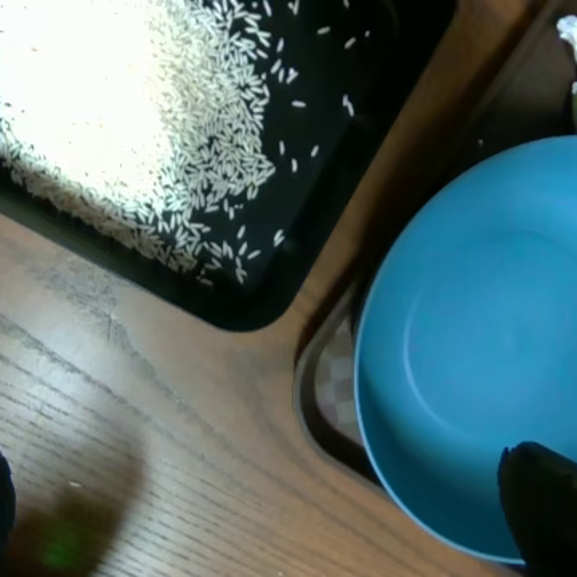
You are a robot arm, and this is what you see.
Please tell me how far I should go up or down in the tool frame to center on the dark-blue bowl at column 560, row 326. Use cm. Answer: 7.1cm down
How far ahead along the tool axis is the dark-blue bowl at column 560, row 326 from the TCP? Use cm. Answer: about 17.5cm
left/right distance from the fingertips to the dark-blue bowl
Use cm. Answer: 16.9cm to the right
